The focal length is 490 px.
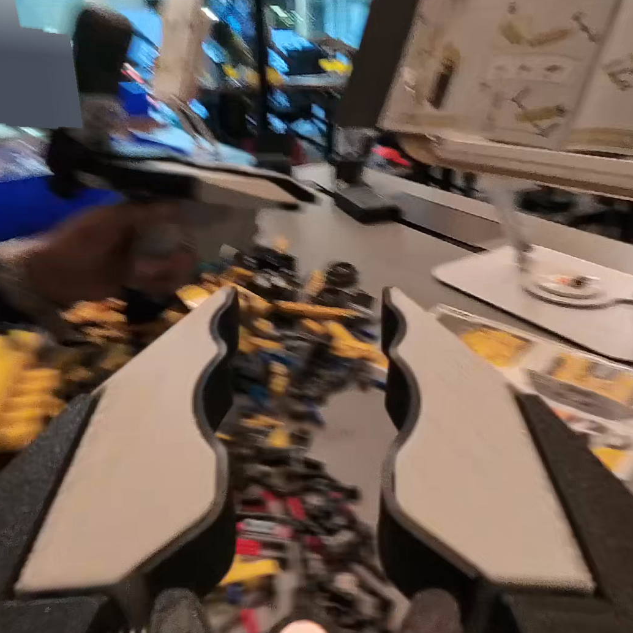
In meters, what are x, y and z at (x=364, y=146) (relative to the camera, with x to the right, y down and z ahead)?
(0.084, -0.293, 0.884)

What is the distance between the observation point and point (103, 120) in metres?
0.350

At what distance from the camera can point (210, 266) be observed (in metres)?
0.517

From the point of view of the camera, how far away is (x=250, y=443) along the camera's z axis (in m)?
0.292

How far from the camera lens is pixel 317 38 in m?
3.754

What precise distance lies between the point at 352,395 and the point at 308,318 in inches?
4.37

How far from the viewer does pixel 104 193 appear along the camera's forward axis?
57.3 centimetres

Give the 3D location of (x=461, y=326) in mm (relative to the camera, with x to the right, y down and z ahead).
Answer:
(126, 12, 430)

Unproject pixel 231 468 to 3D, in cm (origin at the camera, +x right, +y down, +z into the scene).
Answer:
(-4.9, 8.9, 27.9)

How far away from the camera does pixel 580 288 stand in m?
0.465

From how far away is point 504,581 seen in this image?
6.1 cm

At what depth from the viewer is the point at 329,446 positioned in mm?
300

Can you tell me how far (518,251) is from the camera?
1.750ft
